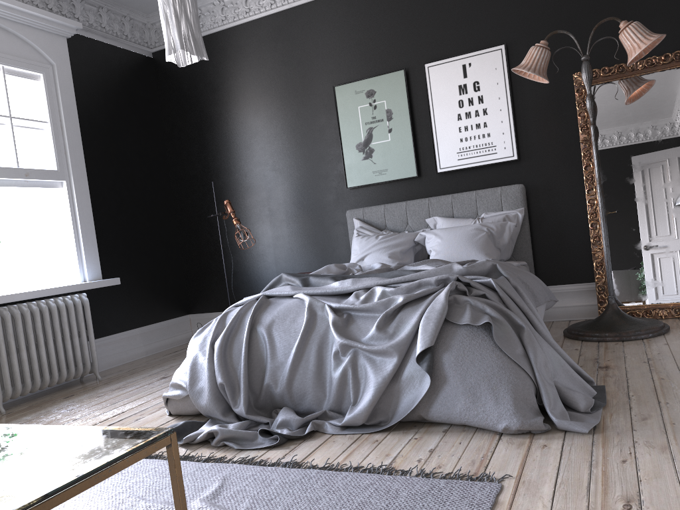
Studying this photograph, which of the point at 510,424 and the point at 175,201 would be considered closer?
the point at 510,424

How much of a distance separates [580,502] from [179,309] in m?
5.77

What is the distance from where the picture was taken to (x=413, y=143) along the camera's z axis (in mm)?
5821

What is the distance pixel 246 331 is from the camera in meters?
3.56

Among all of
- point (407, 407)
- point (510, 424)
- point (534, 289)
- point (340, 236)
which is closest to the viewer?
point (510, 424)

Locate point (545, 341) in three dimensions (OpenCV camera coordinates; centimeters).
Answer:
(109, 40, 312)

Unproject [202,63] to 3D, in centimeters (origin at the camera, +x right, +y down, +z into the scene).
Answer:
(-159, -235, 681)

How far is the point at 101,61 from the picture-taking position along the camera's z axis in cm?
635

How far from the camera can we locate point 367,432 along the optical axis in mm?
3031

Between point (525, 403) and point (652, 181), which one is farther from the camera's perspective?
point (652, 181)

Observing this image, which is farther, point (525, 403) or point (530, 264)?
point (530, 264)

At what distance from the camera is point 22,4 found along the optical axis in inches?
206

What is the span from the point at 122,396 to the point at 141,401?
0.35 metres

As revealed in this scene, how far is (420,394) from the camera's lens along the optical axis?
2984mm

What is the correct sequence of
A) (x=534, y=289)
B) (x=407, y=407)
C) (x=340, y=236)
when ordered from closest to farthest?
(x=407, y=407) < (x=534, y=289) < (x=340, y=236)

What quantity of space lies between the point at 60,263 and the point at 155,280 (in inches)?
43.7

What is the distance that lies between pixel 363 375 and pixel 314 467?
64 centimetres

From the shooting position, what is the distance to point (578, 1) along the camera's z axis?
5.15 m

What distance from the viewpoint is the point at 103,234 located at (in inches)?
242

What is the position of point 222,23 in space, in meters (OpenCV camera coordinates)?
(-1.32, -2.73, 6.61)

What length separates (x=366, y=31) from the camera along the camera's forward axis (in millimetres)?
5970

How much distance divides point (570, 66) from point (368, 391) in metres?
3.75

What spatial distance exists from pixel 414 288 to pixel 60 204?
4.11 m
